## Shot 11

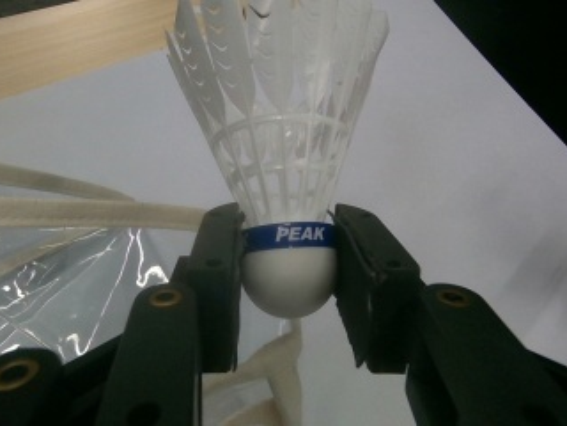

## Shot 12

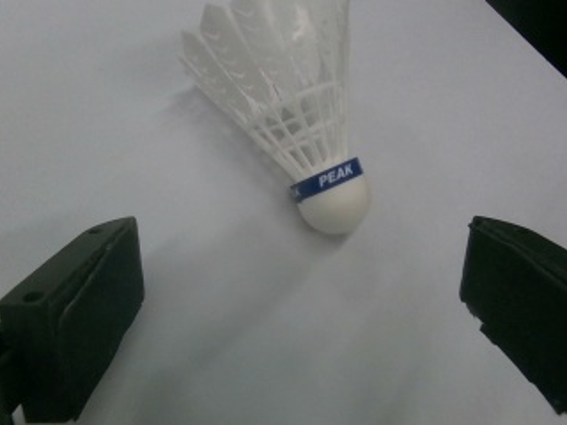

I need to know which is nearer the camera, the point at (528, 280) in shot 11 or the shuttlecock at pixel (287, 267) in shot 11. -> The shuttlecock at pixel (287, 267) in shot 11
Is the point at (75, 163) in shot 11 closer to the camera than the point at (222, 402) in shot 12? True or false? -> False
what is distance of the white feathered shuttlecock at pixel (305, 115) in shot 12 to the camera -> 0.126 metres
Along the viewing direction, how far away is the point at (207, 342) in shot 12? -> 0.114 metres
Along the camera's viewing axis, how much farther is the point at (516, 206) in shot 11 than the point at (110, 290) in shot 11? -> 0.179 metres
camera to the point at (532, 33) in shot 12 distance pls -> 0.296 metres
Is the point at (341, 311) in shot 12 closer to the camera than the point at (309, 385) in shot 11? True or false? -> True
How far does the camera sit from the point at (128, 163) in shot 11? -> 0.315 metres
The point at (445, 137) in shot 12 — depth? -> 0.202 metres
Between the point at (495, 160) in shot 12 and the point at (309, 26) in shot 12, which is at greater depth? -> The point at (495, 160) in shot 12
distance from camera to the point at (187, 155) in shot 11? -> 0.337 metres
